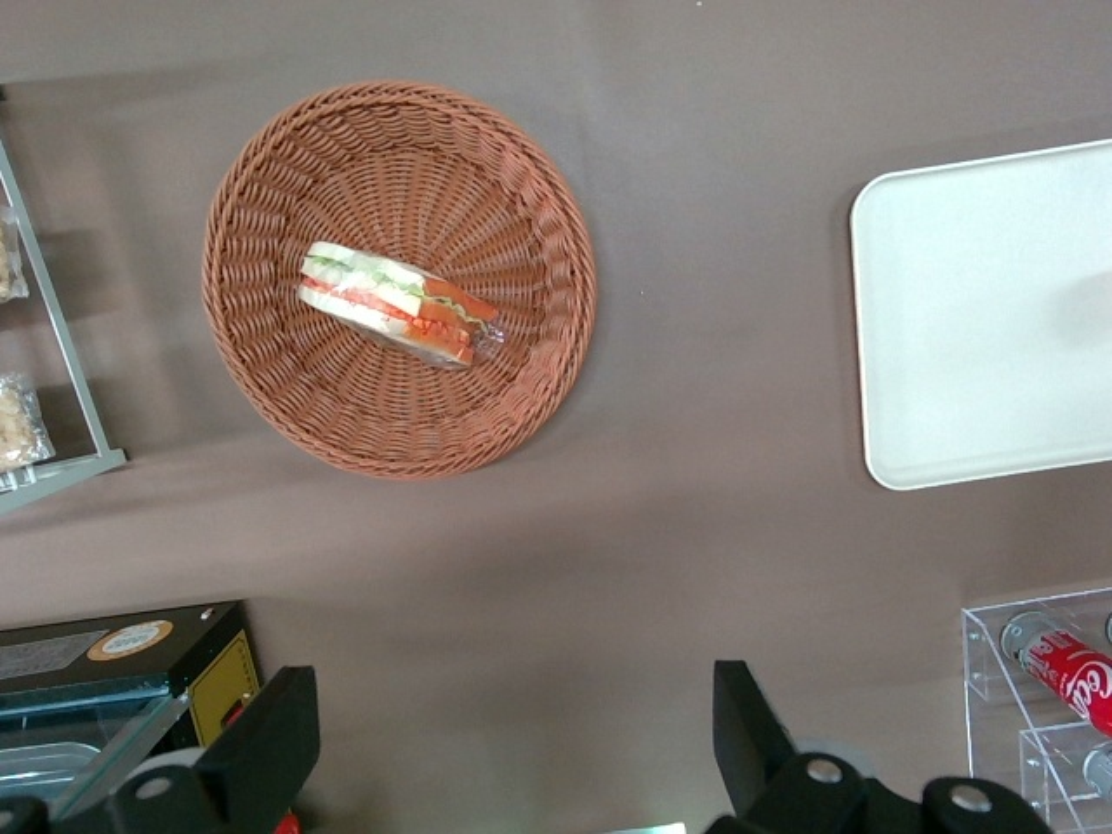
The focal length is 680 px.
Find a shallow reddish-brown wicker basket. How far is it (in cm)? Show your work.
Pixel: (520, 391)
Opposite edges: (399, 82), (399, 478)
Apparent size = 478 - 82 = 396 px
True size ≈ 29.7 cm
Depth = focal length * true size / apparent size = 680 * 29.7 / 396 = 51.0 cm
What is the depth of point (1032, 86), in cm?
52.0
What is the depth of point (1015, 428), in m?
0.578
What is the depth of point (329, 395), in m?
0.560
